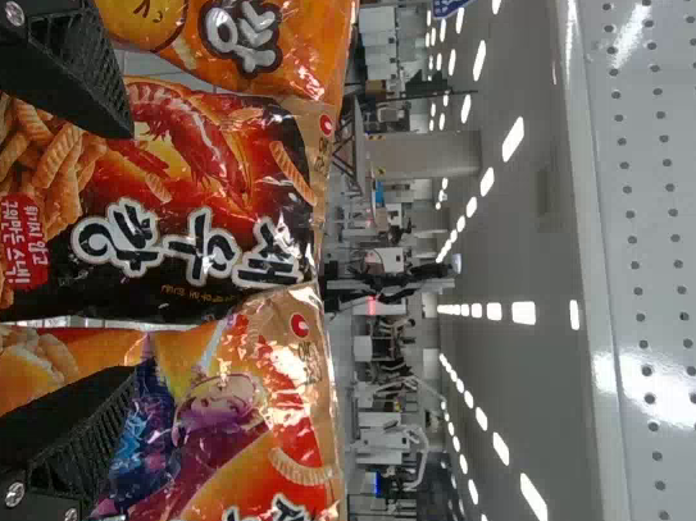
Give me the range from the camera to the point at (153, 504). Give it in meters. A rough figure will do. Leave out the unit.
0.26
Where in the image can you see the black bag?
(190, 222)
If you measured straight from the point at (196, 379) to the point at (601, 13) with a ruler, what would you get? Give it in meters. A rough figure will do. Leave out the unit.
0.35
